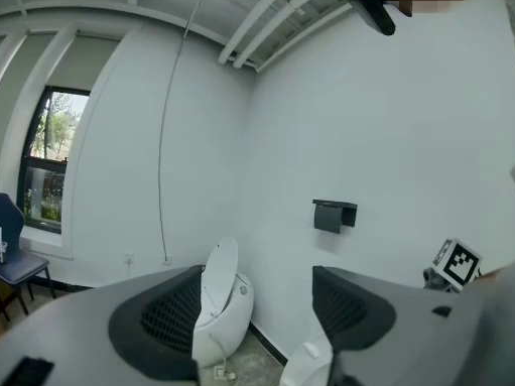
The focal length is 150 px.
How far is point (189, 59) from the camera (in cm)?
122.2
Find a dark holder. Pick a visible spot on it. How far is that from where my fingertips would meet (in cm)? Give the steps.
Where the fingertips would meet: pixel (266, 263), depth ~ 11.0 cm
Dark holder: pixel (331, 215), depth ~ 59.8 cm
Ahead = object depth - fingertip depth = 59.8 - 11.0 = 48.8 cm
Right of the fingertips ~ 30.5 cm
Down from the fingertips ~ 3.6 cm
Straight-line distance = sqrt(ahead**2 + right**2 + down**2) = sqrt(48.8**2 + 30.5**2 + 3.6**2) = 57.7 cm
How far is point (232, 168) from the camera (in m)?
1.54
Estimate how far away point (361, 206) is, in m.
0.59
